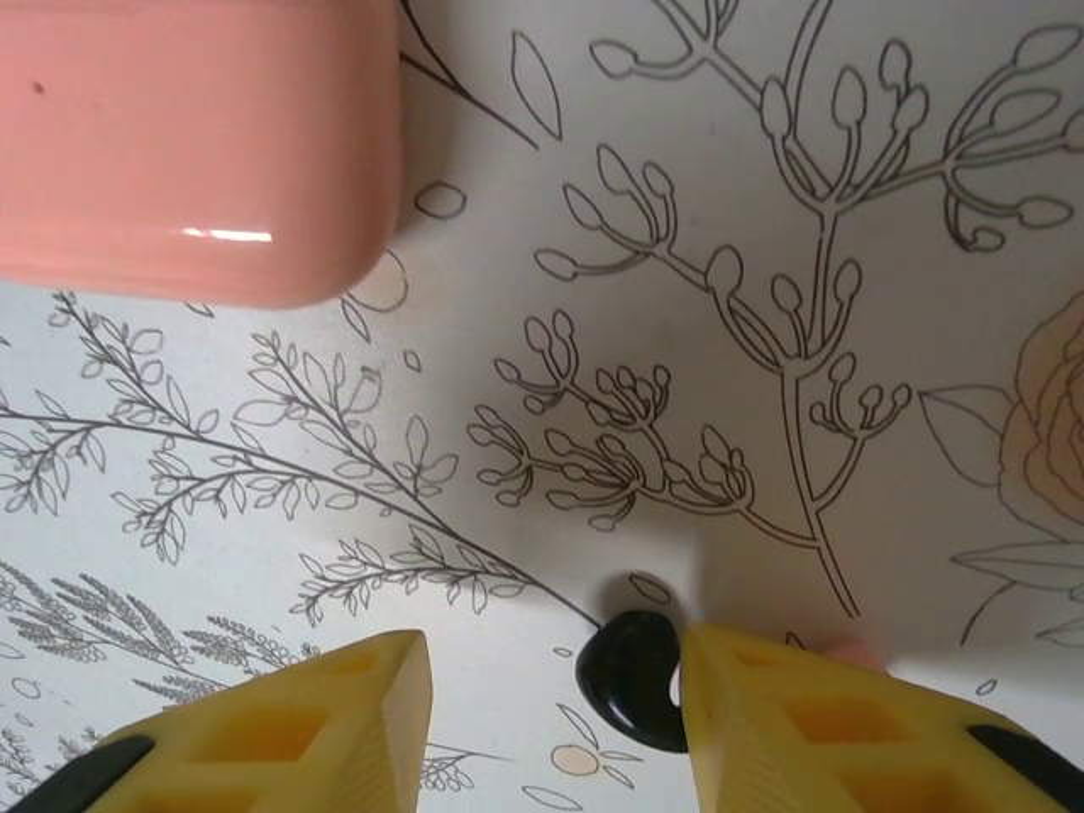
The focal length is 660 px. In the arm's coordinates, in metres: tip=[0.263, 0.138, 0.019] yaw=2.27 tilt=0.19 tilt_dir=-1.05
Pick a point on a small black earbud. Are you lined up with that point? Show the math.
Small black earbud: pixel (630, 678)
Going straight down, the gripper lands at: (566, 609)
Offset right in the picture ≈ 0.011 m
Offset up in the picture ≈ -0.004 m
Picture right, in the arm's axes = (cos(yaw), sin(yaw)) = (cos(2.27), sin(2.27)) = (-0.644, 0.765)
Picture up, in the arm's axes = (-sin(yaw), cos(yaw)) = (-0.765, -0.644)
Move = offset right * picture right + offset up * picture up = 0.011 * (-0.644, 0.765) + (-0.004) * (-0.765, -0.644) = (-0.004, 0.011) m
New position = tip + move = (0.263, 0.138) + (-0.004, 0.011) = (0.259, 0.149) m
Length of the move = sqrt((-0.004)^2 + 0.011^2) = 0.012 m
Lined up (within 0.02 m)? 0.012 < 0.02, so yes
